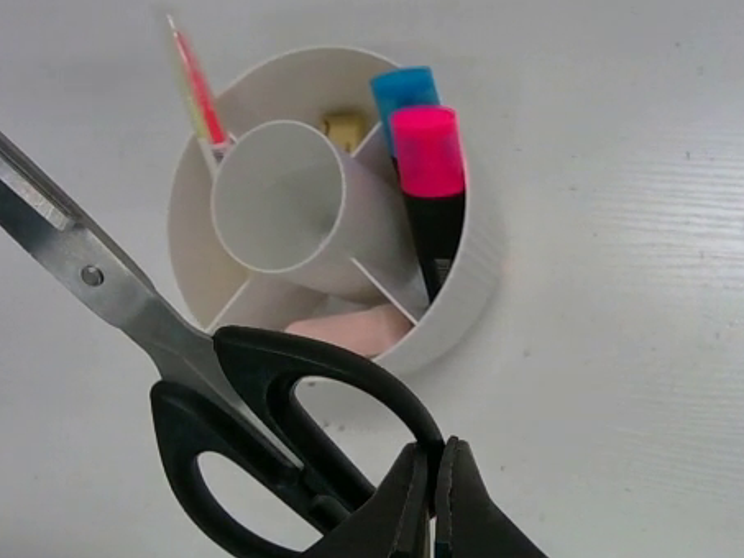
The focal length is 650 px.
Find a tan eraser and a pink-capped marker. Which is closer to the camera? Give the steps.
Tan eraser: at (367, 333), depth: about 30.5 cm
Pink-capped marker: at (432, 174), depth: about 25.8 cm
Compare the depths: 25.8 < 30.5
Closer: pink-capped marker
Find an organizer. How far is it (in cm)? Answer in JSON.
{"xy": [307, 84], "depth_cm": 30.6}
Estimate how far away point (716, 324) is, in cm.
32.4
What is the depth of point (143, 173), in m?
0.418
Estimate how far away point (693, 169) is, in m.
0.329
